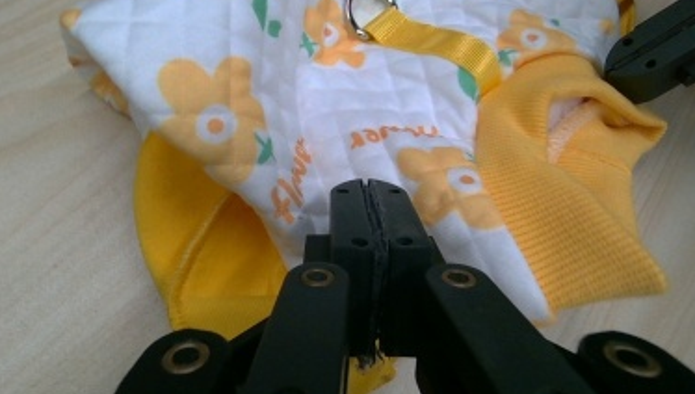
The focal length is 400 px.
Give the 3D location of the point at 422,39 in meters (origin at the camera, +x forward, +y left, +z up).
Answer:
(0.140, -0.026, 0.054)

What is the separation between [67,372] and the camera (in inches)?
3.94

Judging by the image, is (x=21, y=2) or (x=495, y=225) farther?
(x=21, y=2)

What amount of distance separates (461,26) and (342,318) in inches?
5.08

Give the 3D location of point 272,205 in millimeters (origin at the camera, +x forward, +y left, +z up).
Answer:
(91, 17, -2)

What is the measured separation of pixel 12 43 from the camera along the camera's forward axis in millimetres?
134

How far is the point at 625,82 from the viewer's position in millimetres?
142

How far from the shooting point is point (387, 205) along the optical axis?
9.0 cm

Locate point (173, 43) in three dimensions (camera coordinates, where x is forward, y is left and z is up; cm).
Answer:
(8.5, 3.7, 3.3)

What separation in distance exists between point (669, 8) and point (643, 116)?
0.143 ft

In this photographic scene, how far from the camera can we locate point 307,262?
7.4 centimetres

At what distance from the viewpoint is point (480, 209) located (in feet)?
0.305

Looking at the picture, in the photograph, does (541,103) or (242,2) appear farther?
(541,103)

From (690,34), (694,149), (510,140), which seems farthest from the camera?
(694,149)

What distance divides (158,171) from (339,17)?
83 millimetres

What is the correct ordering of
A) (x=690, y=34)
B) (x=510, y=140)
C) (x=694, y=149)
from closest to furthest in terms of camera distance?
(x=510, y=140) < (x=690, y=34) < (x=694, y=149)

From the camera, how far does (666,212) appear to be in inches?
6.59

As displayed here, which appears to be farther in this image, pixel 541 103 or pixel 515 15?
pixel 515 15

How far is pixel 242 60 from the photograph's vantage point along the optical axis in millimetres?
91

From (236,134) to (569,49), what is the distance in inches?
4.88

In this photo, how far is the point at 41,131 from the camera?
12.4 centimetres

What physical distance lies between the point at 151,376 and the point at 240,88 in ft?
0.200

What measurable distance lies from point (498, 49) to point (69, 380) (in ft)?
0.541
